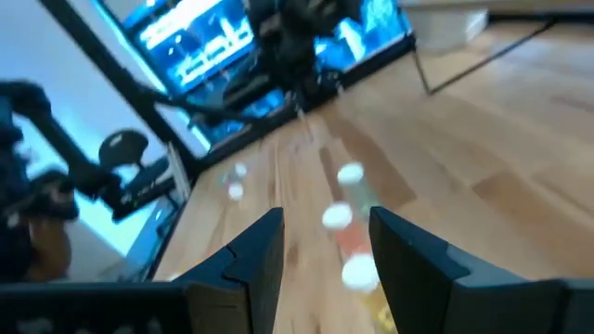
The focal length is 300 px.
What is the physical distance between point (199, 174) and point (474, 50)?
0.65 meters

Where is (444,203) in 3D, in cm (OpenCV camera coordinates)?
(13.6, 3.5, 28.9)

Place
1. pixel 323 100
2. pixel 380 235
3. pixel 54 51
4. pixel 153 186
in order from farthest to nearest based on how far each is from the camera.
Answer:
1. pixel 54 51
2. pixel 153 186
3. pixel 323 100
4. pixel 380 235

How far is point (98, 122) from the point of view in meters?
2.27

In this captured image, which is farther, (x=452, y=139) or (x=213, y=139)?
(x=213, y=139)

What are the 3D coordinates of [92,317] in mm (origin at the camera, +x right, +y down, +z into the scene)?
(-26, 18, 36)

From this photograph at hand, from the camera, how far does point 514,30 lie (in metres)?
0.49

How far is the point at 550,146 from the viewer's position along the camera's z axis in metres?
0.28

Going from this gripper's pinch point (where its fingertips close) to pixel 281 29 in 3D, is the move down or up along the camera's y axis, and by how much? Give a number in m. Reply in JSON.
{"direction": "up", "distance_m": 0.197}

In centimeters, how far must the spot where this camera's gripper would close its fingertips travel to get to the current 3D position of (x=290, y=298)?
21.7

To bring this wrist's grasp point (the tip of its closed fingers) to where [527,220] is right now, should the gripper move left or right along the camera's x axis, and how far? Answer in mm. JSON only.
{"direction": "right", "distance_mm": 165}

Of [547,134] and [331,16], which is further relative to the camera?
[331,16]

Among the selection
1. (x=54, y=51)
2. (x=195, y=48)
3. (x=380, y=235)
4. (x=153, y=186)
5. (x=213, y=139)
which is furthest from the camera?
(x=195, y=48)

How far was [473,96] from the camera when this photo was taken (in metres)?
0.41

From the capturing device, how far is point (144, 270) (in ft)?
1.61

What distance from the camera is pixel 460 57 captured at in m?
0.52

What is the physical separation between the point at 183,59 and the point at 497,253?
129.44 inches

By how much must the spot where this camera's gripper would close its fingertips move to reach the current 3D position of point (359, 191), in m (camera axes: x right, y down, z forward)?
(0.047, 0.006, 0.196)

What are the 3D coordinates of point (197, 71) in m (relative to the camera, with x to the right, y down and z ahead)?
(-1.084, -0.975, 3.063)

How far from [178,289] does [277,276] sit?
5.8 centimetres

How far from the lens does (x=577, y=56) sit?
0.36m

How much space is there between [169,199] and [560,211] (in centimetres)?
74.9

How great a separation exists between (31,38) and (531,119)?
2.78 meters

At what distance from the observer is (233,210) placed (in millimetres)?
510

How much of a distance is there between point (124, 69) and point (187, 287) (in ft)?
2.47

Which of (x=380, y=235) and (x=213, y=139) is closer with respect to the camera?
(x=380, y=235)

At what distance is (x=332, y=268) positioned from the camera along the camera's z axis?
0.975 feet
